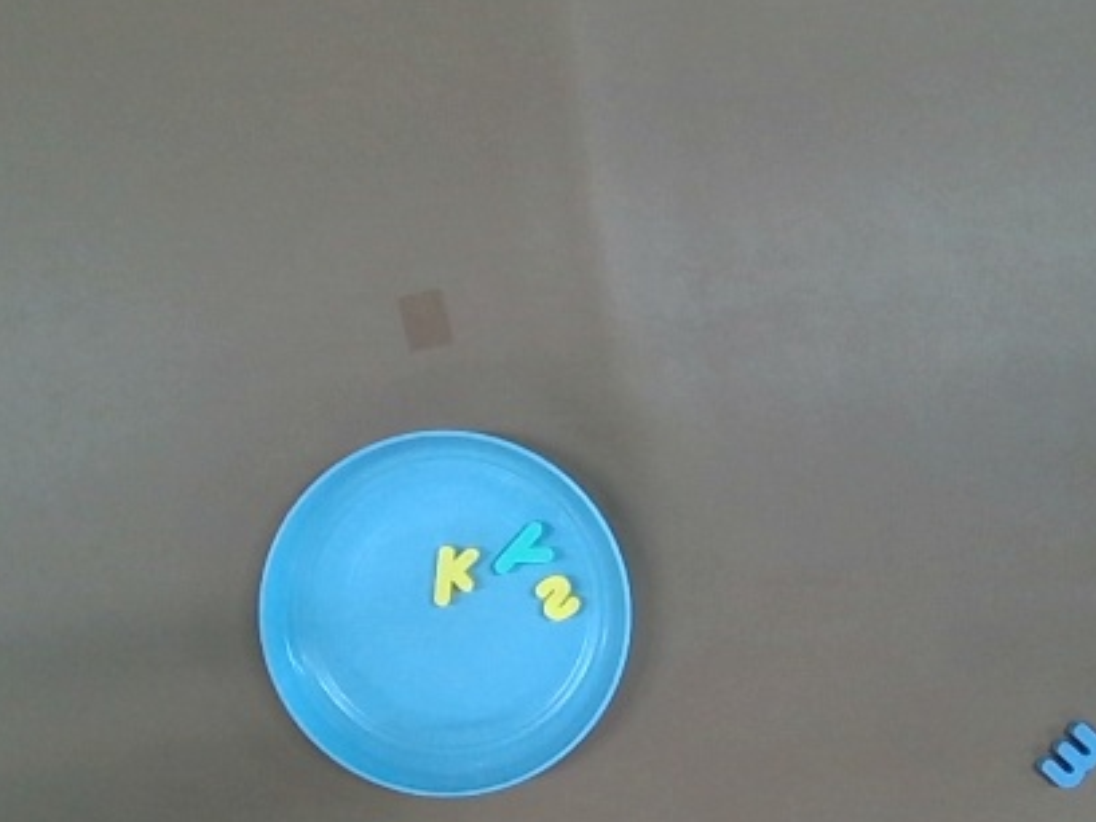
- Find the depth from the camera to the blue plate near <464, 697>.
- Roughly 57.5 cm
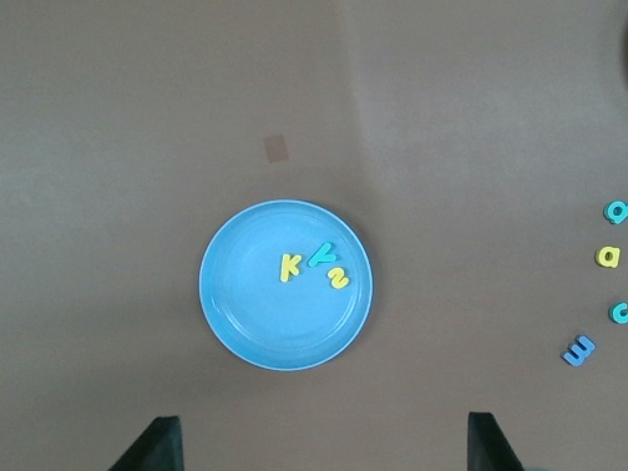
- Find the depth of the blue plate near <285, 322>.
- Roughly 57.4 cm
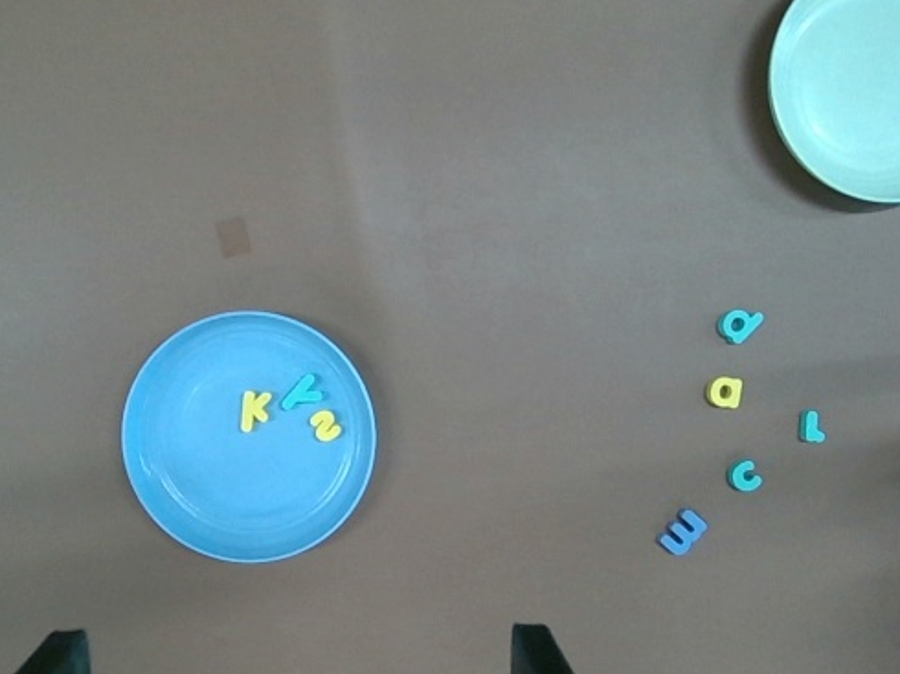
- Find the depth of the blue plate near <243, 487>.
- Roughly 57.5 cm
